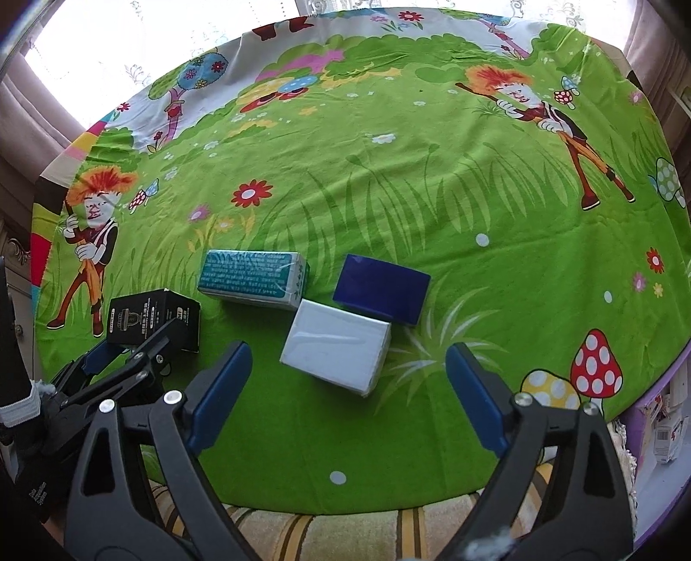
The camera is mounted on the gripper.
Give me the range from the camera to the surface at column 355, row 489. Answer: Approximately 11.8 cm.
As seen in the photo, which lies farther from the camera: the surface at column 434, row 114 or the surface at column 466, row 232? Answer: The surface at column 434, row 114.
Tell me the distance from the camera to the surface at column 185, row 198. Answer: Approximately 23.5 cm.
